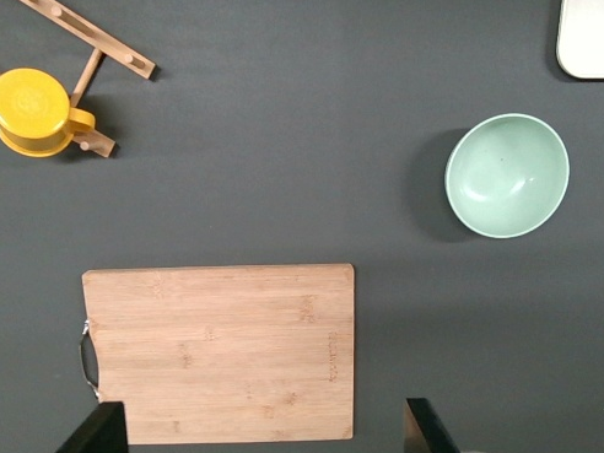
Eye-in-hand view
Input: Is the strip of image to the left of the yellow cup wider than the strip to its right?
Output: no
Input: If the photo were mistakenly rotated 180 degrees and then flipped top-to-bottom, which side of centre would the yellow cup be on, right or left?
Output: right
